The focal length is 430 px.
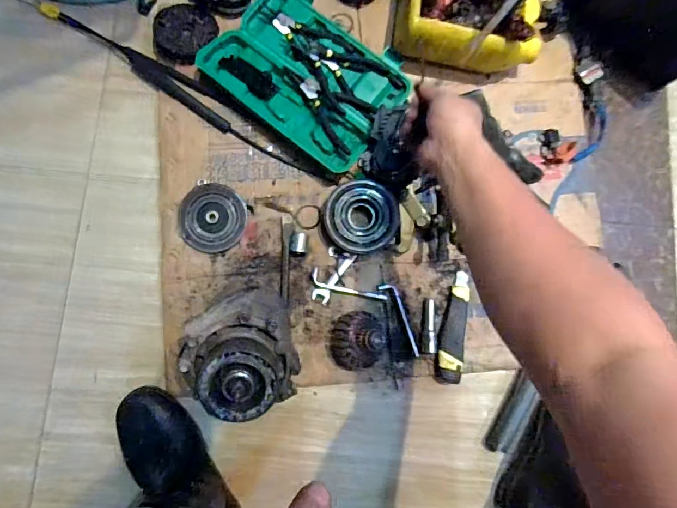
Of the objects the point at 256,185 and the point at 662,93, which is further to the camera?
the point at 662,93

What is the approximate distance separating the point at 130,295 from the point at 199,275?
114 millimetres

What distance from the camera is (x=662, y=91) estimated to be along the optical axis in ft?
2.528

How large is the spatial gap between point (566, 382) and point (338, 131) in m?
0.482

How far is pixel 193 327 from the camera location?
49.0 centimetres

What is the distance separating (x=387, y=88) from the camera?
677 millimetres

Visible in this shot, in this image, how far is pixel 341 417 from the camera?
66.4 cm

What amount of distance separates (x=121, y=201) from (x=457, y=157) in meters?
0.516

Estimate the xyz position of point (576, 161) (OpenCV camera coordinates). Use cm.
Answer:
(38.8, -15.4, 72.0)

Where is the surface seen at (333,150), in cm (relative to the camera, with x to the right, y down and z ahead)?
(-0.9, -16.1, 65.2)

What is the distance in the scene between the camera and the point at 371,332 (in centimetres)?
62.2

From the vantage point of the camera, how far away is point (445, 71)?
2.374 ft

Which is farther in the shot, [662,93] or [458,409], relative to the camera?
[662,93]

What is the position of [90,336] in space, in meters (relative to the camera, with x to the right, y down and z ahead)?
(-0.377, 0.123, 0.643)

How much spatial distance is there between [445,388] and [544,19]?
0.626 metres

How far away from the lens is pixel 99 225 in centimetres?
65.6

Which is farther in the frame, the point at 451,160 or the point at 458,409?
the point at 458,409

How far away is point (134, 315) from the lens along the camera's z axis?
65.0cm

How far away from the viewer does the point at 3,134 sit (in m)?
0.641

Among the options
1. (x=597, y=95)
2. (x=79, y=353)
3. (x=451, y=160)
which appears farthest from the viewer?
(x=597, y=95)

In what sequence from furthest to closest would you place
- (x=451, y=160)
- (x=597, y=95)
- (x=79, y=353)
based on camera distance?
(x=597, y=95) → (x=79, y=353) → (x=451, y=160)

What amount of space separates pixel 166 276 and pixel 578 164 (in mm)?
682

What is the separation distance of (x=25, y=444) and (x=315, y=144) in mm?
647
